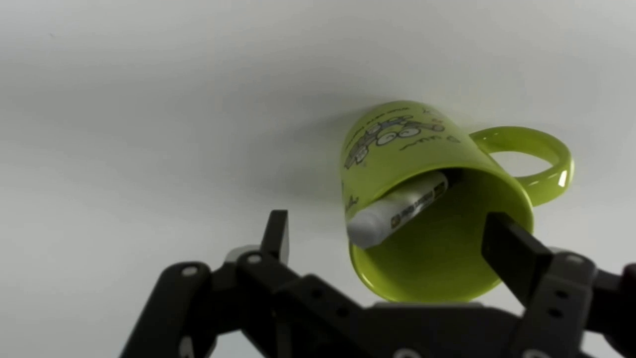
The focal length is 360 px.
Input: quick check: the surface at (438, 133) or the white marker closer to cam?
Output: The white marker is closest.
